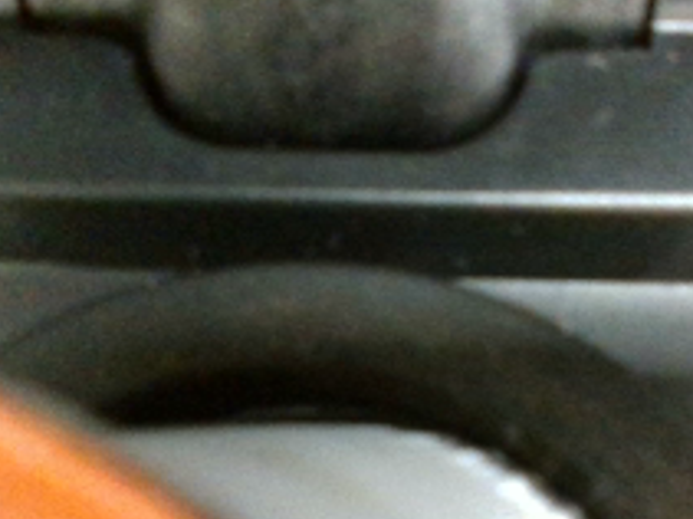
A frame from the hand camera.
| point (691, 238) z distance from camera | 6.0 cm |
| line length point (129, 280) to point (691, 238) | 3.6 cm |
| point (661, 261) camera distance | 6.2 cm |
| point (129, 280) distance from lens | 6.7 cm |
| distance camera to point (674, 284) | 6.4 cm |
